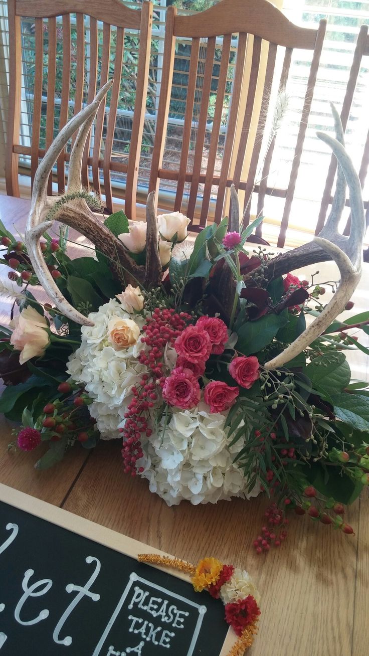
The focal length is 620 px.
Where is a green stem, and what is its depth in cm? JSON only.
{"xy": [235, 291], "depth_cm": 75.7}
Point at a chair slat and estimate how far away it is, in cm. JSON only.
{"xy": [301, 132], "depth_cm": 145.3}
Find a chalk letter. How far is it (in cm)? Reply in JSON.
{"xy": [77, 600], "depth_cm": 63.5}
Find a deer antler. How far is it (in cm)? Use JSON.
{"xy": [335, 245], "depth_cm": 62.3}
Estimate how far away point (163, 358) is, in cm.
72.4
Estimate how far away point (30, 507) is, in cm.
70.4
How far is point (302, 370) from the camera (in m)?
0.747
